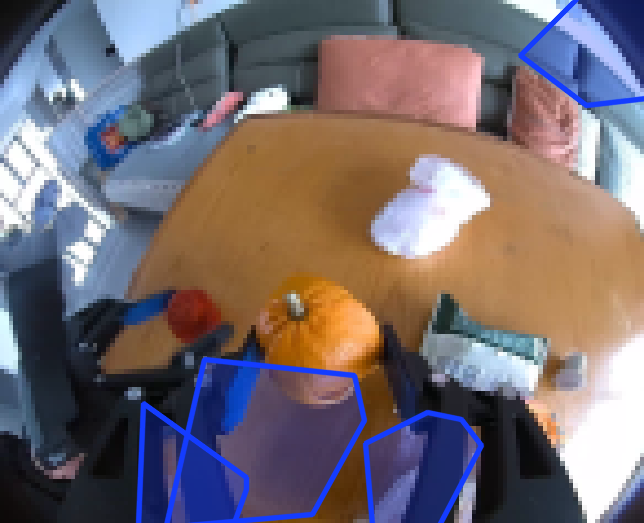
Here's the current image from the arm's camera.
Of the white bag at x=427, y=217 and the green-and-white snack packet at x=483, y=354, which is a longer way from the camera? the white bag
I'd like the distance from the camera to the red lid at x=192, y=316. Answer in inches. 6 inches
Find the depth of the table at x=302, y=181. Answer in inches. 9 inches
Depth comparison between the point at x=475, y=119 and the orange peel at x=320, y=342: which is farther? the point at x=475, y=119
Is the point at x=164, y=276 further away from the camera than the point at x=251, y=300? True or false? true
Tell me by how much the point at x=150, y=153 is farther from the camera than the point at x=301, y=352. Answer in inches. 30 inches
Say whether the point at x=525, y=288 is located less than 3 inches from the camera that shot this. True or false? false
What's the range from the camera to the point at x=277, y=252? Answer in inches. 8 inches
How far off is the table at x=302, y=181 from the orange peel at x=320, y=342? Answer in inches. 7 inches
